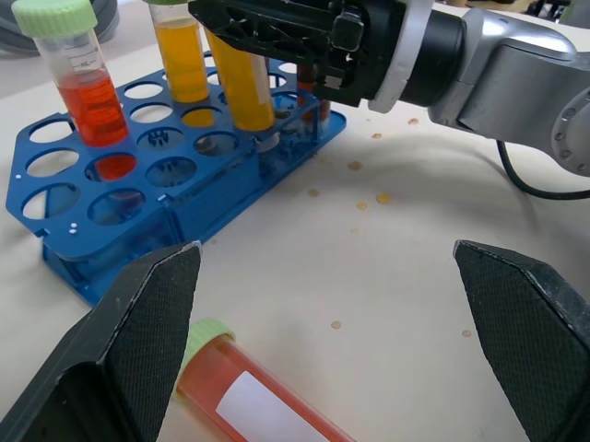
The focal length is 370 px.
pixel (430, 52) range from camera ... 18.1 centimeters.
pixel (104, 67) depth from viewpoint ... 20.3 centimeters.
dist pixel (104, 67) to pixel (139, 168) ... 6.1 centimeters.
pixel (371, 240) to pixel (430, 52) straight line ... 10.6 centimeters.
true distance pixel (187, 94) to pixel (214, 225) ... 10.2 centimeters.
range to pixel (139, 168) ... 20.1 centimeters.
